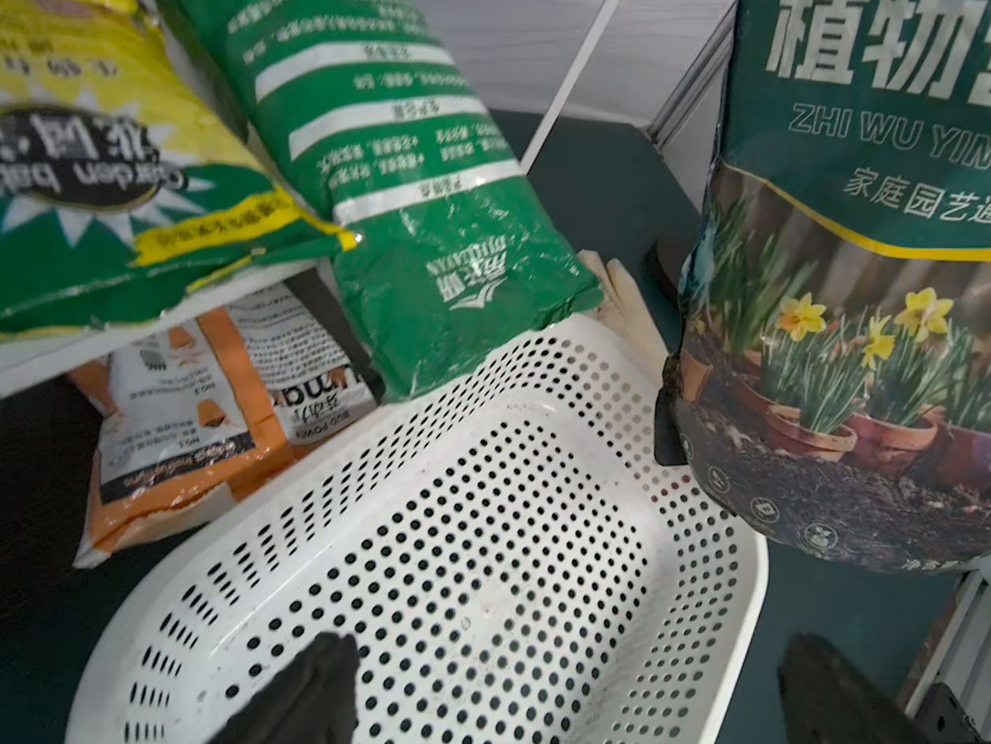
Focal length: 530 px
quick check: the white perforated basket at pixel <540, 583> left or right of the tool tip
left
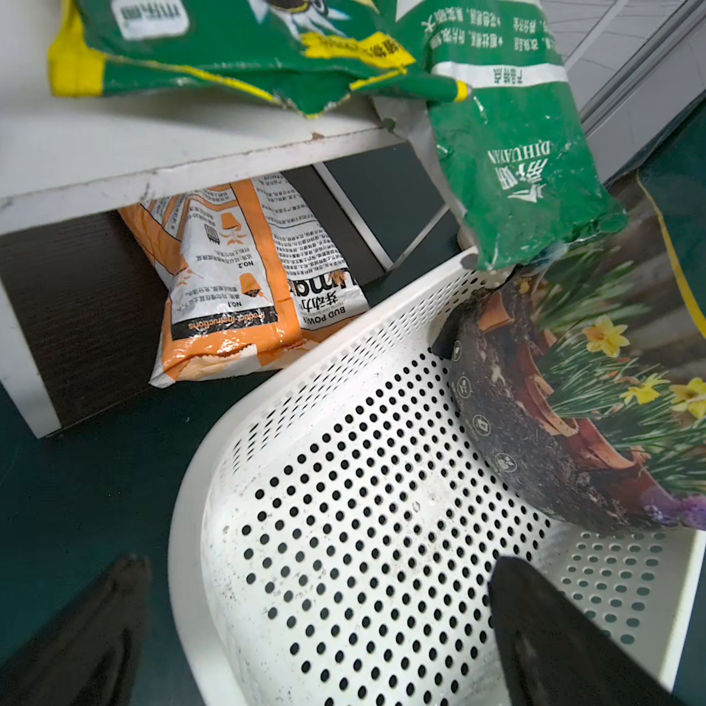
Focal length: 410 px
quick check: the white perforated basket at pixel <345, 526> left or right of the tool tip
right
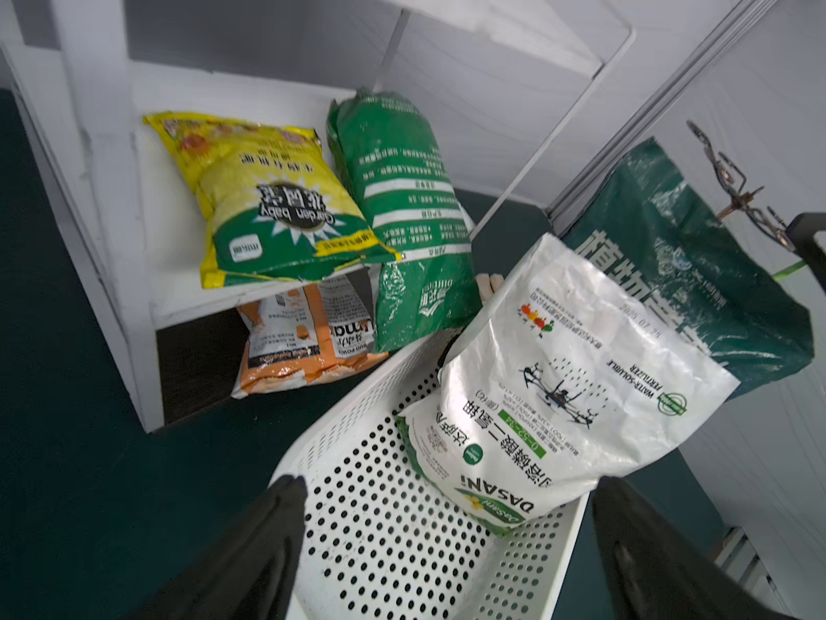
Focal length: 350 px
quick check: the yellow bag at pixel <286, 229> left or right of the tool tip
left
